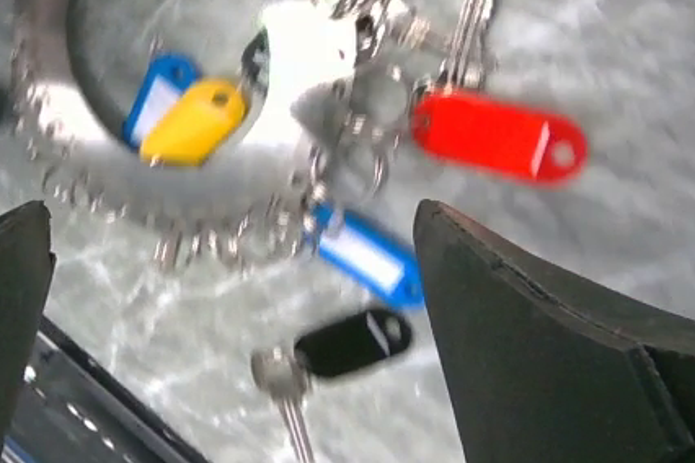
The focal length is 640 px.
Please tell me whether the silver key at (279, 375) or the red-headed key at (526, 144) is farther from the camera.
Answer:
silver key
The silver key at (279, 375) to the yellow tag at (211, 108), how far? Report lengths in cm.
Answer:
11.2
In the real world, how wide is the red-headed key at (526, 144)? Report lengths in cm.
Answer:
2.0
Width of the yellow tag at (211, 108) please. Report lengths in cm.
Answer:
2.1
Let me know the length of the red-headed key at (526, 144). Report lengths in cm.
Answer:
4.9
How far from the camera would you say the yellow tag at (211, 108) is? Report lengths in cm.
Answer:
22.1
